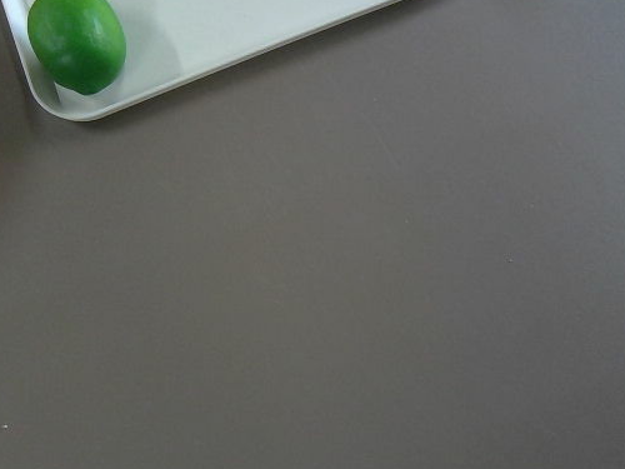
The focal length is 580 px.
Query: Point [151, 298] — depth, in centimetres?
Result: The camera is 35.6 cm from point [151, 298].
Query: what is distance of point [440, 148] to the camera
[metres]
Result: About 0.364 m from the camera.
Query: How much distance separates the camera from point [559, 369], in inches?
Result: It's about 13.4 in away.
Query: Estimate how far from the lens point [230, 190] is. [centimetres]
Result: Estimated at 36.4 cm.
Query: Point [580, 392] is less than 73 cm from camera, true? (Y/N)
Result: Y
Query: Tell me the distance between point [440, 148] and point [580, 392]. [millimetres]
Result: Close to 166 mm.
